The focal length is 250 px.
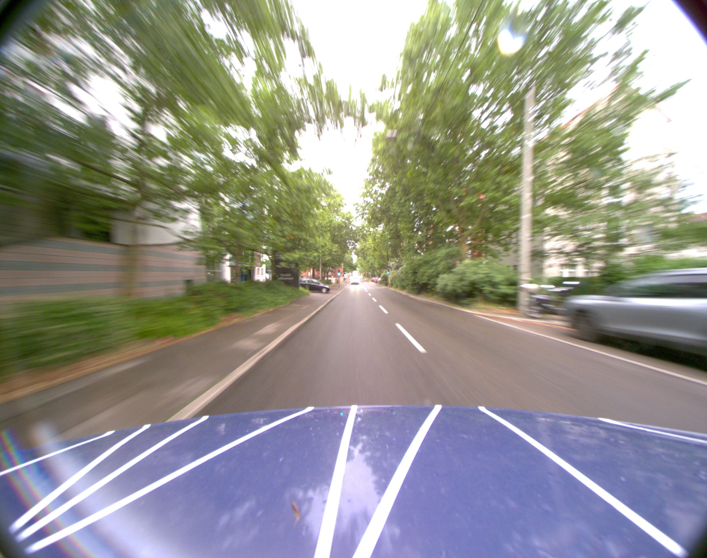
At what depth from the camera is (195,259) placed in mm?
16744

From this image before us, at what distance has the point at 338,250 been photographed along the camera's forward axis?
115ft

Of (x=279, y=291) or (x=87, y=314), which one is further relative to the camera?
(x=279, y=291)

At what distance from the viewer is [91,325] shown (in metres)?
4.16

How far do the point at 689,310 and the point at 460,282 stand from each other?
7.63m

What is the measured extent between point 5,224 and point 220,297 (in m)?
8.58

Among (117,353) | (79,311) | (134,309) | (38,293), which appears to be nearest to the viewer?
(79,311)

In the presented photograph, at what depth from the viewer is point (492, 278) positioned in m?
10.5

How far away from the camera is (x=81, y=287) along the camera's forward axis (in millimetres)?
9453

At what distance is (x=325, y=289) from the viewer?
89.4 ft

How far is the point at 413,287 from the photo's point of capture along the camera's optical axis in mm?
21039

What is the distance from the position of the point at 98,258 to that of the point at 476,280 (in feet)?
51.9

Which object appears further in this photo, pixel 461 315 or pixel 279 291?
pixel 279 291

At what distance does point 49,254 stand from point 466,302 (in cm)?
1593

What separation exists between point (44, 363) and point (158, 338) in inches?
66.3

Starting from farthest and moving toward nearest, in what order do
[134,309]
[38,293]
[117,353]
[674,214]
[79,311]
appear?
[674,214]
[38,293]
[134,309]
[117,353]
[79,311]

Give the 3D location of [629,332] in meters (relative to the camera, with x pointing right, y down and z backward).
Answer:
(5.34, 0.99, -4.82)

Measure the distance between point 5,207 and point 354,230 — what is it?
3226 centimetres

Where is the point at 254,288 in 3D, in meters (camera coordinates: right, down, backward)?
(-6.11, 0.39, -15.05)

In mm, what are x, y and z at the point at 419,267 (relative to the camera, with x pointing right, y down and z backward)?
(4784, -1028, -18421)

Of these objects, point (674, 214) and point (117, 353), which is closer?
point (117, 353)

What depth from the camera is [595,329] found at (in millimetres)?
5639

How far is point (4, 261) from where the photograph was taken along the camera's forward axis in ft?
23.3
